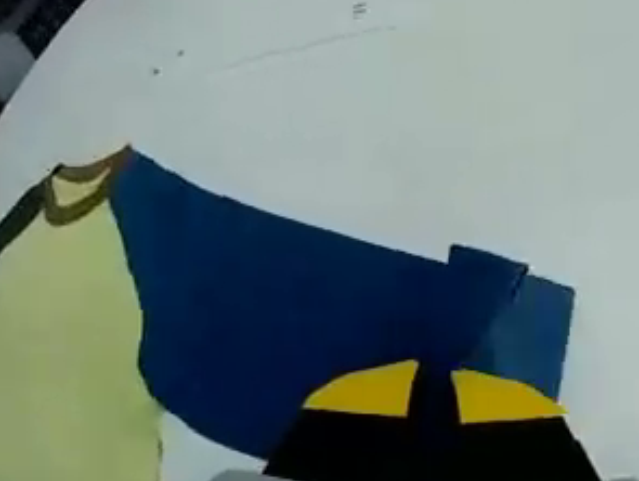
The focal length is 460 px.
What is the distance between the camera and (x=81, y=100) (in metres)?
0.497

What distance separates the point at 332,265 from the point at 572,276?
0.118 meters

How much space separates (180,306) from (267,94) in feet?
0.565

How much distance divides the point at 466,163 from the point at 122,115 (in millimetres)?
348

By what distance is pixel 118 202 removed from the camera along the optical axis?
34.1 cm

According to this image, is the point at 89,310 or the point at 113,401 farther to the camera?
the point at 89,310

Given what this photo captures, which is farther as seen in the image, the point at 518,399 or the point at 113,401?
the point at 113,401

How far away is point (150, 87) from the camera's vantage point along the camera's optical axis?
16.74 inches

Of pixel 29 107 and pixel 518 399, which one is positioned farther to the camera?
pixel 29 107

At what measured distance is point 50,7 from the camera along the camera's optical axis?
172.3 centimetres

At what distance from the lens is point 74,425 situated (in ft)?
0.848

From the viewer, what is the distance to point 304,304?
23.0 cm

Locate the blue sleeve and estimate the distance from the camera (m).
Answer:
[310, 300], 0.230 m

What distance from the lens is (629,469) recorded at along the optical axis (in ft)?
0.443

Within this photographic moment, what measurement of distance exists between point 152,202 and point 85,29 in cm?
56.2

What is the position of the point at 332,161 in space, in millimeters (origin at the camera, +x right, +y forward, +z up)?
(8, 274, 48)

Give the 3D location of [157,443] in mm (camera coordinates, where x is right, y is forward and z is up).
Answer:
(-96, 230, -115)

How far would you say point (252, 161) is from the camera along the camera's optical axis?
304 millimetres
